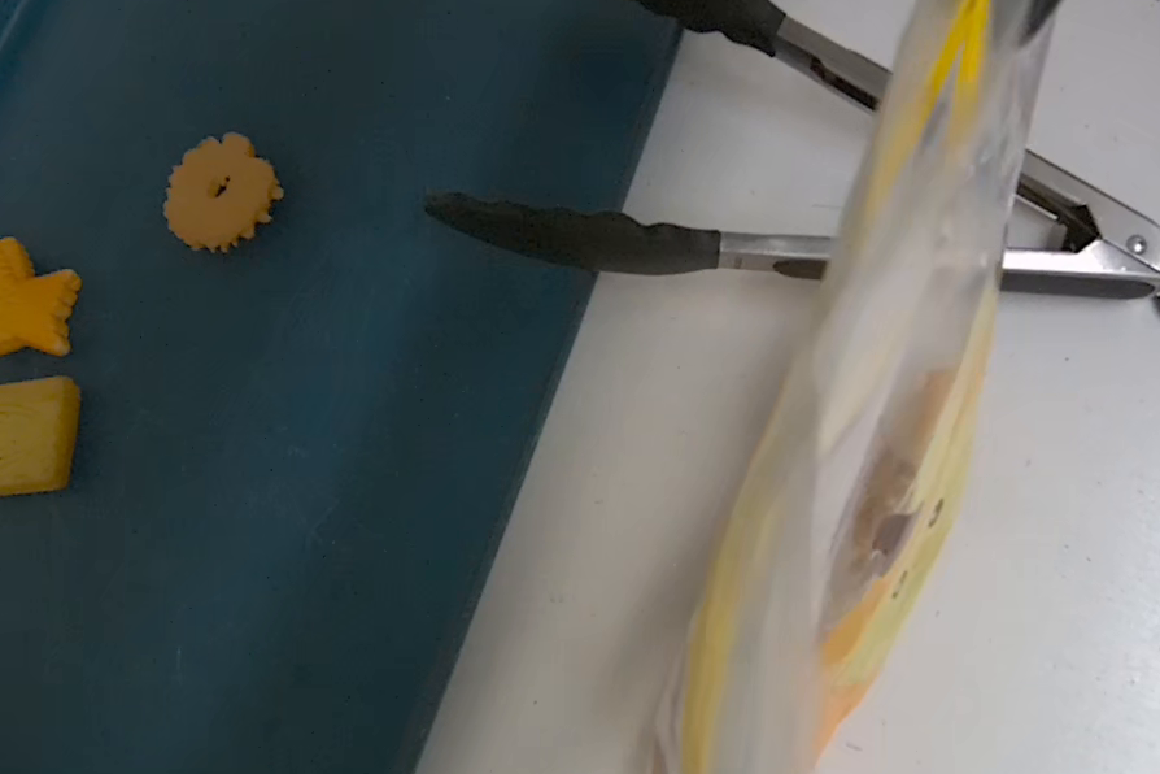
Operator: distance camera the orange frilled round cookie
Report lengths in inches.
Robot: 12.2
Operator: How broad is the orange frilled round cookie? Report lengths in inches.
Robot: 1.6
